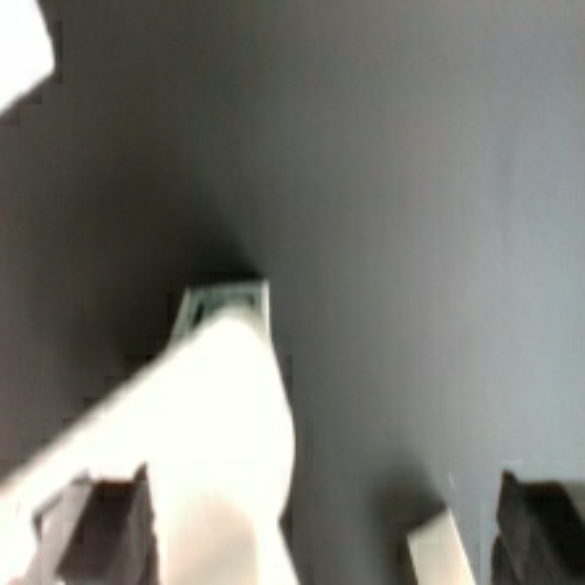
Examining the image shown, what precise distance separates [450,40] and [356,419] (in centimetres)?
8.4

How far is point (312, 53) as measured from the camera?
0.425 ft

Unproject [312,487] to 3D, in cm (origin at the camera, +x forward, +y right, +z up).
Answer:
(17.1, 0.6, -4.6)

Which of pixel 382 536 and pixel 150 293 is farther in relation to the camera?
pixel 382 536

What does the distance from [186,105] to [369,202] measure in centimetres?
6.3

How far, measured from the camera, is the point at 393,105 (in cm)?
13.5

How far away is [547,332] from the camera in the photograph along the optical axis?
159 mm

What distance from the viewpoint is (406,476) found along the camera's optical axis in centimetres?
17.2

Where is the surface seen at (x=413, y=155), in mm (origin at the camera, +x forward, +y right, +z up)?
(139, 40, 25)

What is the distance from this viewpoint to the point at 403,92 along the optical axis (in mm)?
134

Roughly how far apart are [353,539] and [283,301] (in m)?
0.071

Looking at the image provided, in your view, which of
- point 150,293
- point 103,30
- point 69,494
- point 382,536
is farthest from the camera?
point 382,536

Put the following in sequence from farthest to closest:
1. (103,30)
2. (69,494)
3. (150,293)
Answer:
(150,293), (103,30), (69,494)

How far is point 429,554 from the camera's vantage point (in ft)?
0.582

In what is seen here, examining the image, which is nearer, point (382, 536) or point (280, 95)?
point (280, 95)

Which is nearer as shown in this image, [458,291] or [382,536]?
[458,291]

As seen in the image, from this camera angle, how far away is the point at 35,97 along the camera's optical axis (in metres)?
0.129

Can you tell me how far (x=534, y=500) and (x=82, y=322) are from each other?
141mm

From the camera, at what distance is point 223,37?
12.7 centimetres

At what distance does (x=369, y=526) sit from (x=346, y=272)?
6.9 cm

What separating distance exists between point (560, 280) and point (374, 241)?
71 mm

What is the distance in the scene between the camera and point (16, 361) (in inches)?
5.90

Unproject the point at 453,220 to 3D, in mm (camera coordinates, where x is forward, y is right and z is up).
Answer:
(146, 55, 13)
